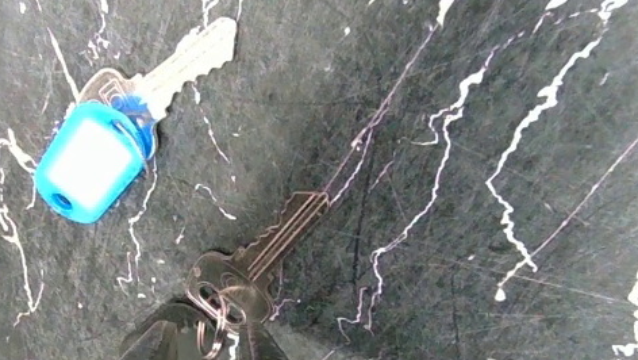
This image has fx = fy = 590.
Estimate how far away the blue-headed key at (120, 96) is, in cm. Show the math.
True span ≈ 2.0 cm
Endpoints: (94, 75), (155, 123)
Span in the image = √((155 - 94)² + (123 - 75)²) = 78 px
Distance from the camera = focal length × true span / span in the image = 590 × 2.0 / 78 = 15.1 cm
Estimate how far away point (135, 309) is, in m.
0.184
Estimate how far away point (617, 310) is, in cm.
11.4
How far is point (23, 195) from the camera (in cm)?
18.4
